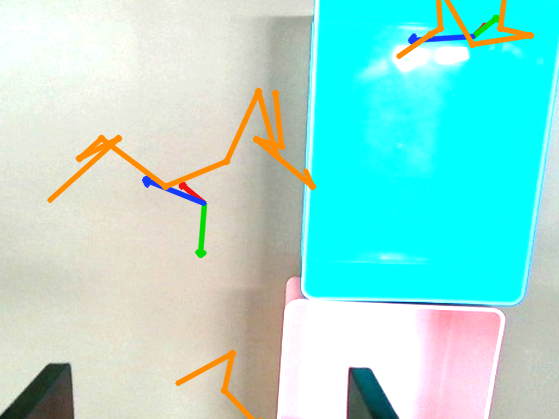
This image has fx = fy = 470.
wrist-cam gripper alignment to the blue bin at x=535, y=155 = Right: 0.308m, up: 0.075m
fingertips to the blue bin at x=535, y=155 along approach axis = 0.314m
